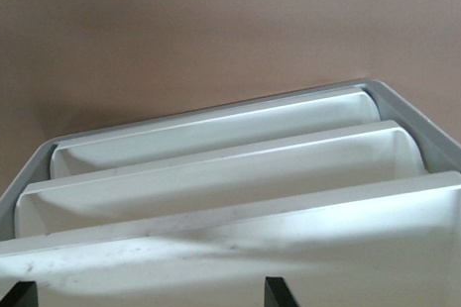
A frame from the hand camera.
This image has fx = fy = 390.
Before grasping the top drawer at x=213, y=281, does the gripper need to go left? (Y/N)
N
Approach-axis distance from fingertips to the top drawer at x=213, y=281, please.
1.3 in
